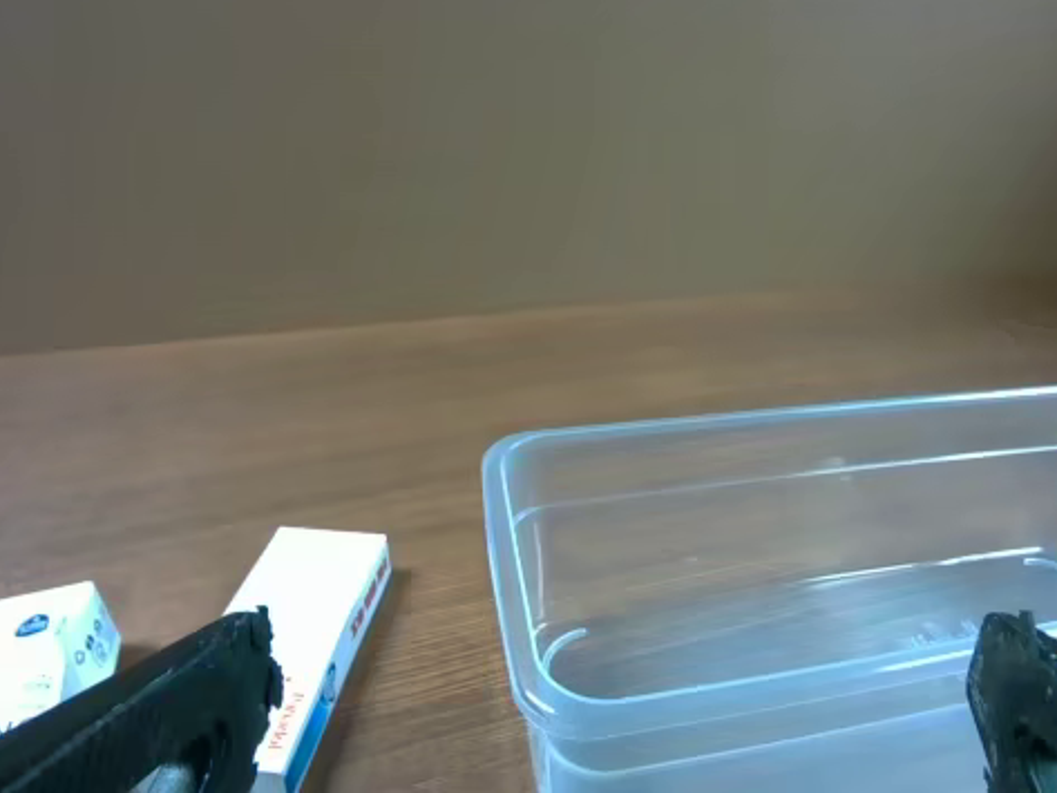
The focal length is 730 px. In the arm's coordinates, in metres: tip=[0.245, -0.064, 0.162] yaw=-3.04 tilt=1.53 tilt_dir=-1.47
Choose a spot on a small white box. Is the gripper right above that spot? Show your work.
Small white box: pixel (7, 655)
Going straight down, the gripper lands: below the image
Error right in the image ≈ -0.206 m
Error up in the image ≈ 0.105 m
Image right, in the arm's axes = (cos(yaw), sin(yaw)) = (cos(-3.04), sin(-3.04)) = (-0.995, -0.101)
Image up, in the arm's axes = (-sin(yaw), cos(yaw)) = (0.101, -0.995)
Move = error right * image right + error up * image up = -0.206 * (-0.995, -0.101) + 0.105 * (0.101, -0.995) = (0.216, -0.084) m
New position = tip + move = (0.245, -0.064) + (0.216, -0.084) = (0.461, -0.148) m
Distance to move = sqrt(0.216^2 + (-0.084)^2) = 0.232 m
Lined up (within 0.02 m)? 0.232 >= 0.02, so no
